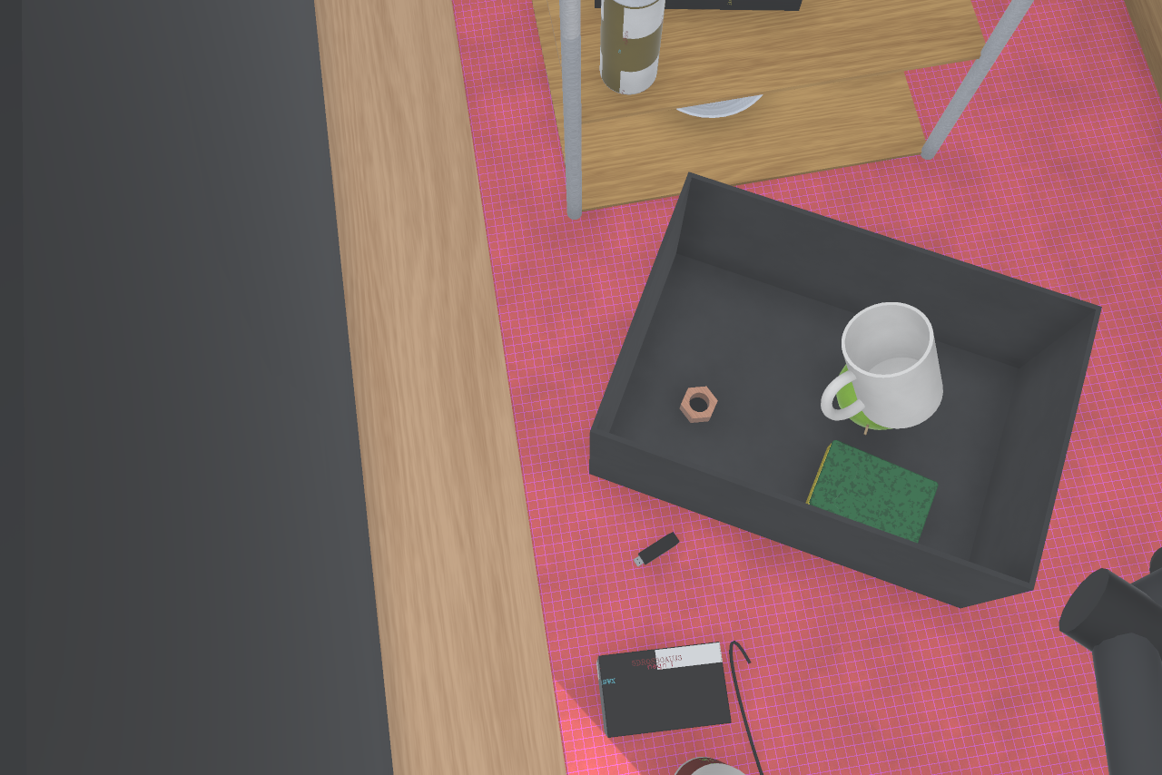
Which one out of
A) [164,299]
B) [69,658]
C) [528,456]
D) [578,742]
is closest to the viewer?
[69,658]

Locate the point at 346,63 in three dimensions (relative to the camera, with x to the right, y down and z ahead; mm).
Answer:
(-433, -597, 1916)

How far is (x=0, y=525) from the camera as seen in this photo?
594mm

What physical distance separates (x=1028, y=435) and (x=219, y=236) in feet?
2.704

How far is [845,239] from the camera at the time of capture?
0.946m

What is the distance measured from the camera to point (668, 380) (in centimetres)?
106.2

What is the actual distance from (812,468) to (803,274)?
195 mm

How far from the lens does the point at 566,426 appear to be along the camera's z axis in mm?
1051

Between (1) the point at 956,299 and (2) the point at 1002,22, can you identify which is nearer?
(2) the point at 1002,22

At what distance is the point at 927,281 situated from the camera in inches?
38.00

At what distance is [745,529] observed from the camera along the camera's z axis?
1015mm

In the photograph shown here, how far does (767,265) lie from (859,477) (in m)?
0.231

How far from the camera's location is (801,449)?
1.040m

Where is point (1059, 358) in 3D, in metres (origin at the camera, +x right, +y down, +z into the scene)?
(0.439, -0.027, 0.953)

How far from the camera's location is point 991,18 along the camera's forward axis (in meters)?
1.189

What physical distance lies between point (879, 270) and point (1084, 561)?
350 millimetres

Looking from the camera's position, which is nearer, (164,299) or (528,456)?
(164,299)

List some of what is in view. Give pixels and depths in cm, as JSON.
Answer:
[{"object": "nut", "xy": [703, 395], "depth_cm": 104.5}]
